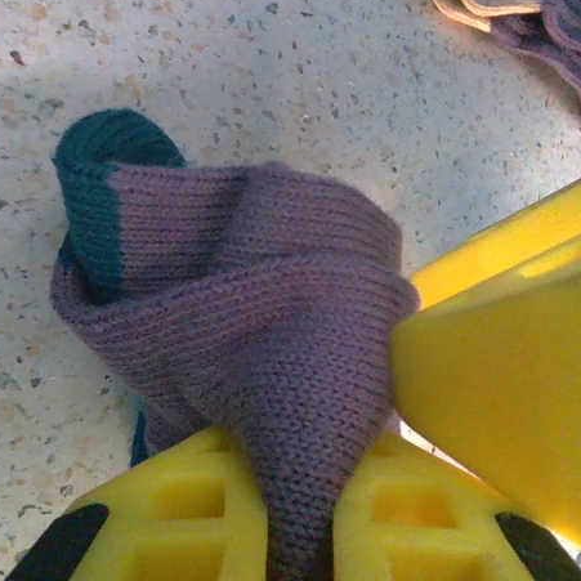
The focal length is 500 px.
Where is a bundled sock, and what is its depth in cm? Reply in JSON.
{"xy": [242, 294], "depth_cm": 7.4}
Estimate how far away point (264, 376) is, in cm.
6.9
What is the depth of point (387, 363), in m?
0.074
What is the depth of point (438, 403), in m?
0.068
